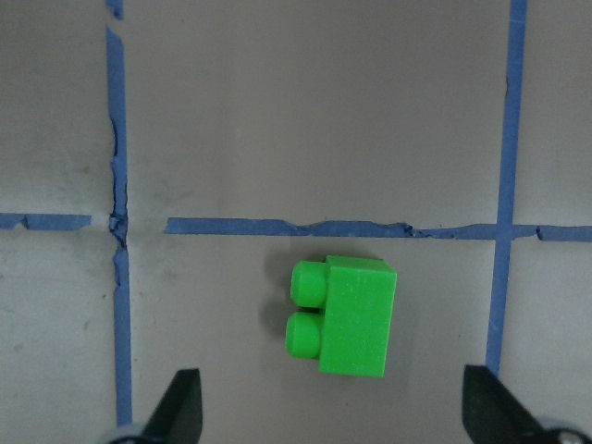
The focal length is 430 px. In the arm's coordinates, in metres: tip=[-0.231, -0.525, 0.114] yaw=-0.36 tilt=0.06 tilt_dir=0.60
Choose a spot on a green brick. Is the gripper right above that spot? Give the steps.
Green brick: pixel (350, 290)
Where the gripper would land: (313, 311)
Gap right in the picture ≈ 0.019 m
Gap up in the picture ≈ 0.014 m
Picture right, in the arm's axes = (cos(yaw), sin(yaw)) = (cos(-0.36), sin(-0.36)) = (0.936, -0.352)
Picture up, in the arm's axes = (-sin(yaw), cos(yaw)) = (0.352, 0.936)
Move = gap right × picture right + gap up × picture up = 0.019 × (0.936, -0.352) + 0.014 × (0.352, 0.936) = (0.023, 0.006) m
New position = tip + move = (-0.231, -0.525) + (0.023, 0.006) = (-0.208, -0.519) m
Distance to move = √(0.023² + 0.006²) = 0.024 m
Lined up (within 0.02 m)? 0.024 ≥ 0.02, so no
